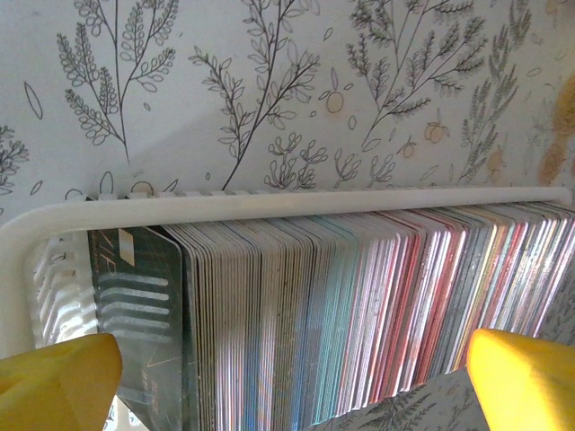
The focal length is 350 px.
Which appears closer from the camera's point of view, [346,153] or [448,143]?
[346,153]

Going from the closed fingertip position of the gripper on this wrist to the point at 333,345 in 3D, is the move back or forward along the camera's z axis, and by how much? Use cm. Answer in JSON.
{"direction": "forward", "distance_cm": 3.4}

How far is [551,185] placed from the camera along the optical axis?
0.865 ft

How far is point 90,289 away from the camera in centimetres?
13.7

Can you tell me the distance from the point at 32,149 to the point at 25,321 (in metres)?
0.055

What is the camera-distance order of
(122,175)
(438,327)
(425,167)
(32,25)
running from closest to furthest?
(32,25) → (122,175) → (438,327) → (425,167)

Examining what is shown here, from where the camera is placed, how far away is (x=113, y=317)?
0.427ft

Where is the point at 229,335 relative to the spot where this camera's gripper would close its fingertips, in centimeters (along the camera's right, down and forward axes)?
(-1.9, 0.0, 1.1)

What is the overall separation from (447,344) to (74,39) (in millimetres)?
191

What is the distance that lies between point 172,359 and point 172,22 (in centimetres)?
11.1

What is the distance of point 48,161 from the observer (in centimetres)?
11.6

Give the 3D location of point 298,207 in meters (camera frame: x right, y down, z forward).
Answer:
(0.003, -0.002, 0.117)

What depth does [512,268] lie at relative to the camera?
166mm

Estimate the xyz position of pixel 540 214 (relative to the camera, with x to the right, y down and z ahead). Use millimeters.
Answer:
(122, -1, 169)

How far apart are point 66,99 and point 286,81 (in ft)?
0.258

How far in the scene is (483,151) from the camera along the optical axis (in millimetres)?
214

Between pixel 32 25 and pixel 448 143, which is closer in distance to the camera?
pixel 32 25

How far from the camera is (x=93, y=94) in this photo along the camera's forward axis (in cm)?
11.5

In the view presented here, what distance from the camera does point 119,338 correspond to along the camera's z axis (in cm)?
13.0

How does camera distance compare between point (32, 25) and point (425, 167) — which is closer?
point (32, 25)

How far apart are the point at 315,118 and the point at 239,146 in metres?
0.037

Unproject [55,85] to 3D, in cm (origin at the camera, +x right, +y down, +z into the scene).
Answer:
(-7.4, -4.1, 10.9)

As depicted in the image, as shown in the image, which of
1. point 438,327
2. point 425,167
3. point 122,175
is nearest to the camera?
point 122,175

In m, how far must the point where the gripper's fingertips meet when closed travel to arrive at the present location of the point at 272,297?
0.018

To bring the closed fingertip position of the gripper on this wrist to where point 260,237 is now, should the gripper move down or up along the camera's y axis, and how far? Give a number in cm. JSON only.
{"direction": "up", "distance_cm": 2.9}

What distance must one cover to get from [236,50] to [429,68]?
0.099 m

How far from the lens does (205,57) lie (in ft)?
0.413
